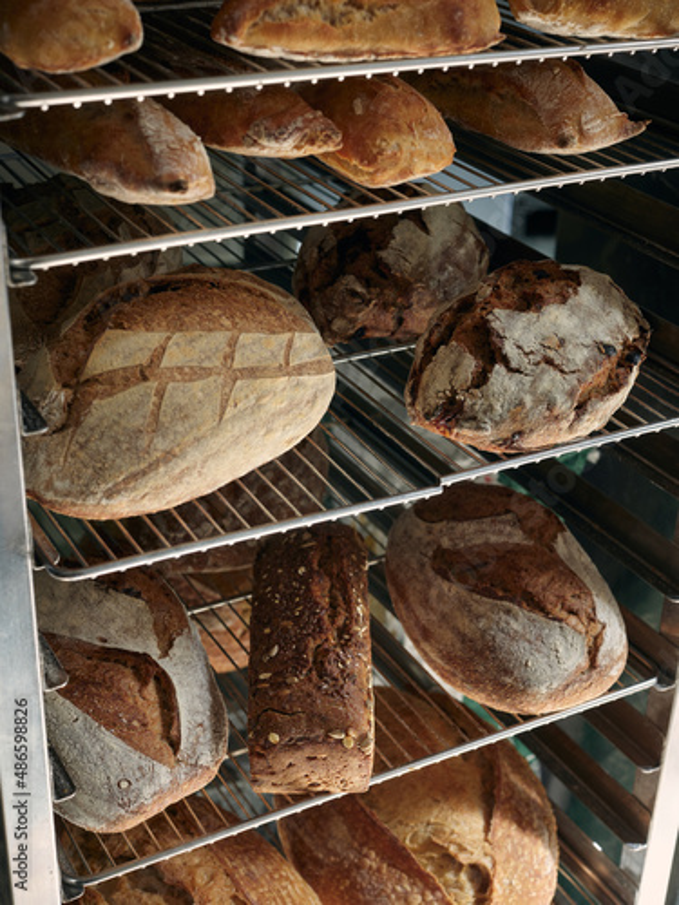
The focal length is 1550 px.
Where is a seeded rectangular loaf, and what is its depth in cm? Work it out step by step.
Pixel: (310, 665)
Edges: (308, 790), (315, 527)
Size in the image = √((315 − 308)² + (790 − 527)²) = 263 px
True size ≈ 22.0 cm
Depth = focal length × true size ÷ size in the image = 1550 × 22.0 ÷ 263 = 129.7 cm
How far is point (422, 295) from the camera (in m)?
1.40
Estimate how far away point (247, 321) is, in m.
1.20
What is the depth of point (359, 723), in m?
1.28
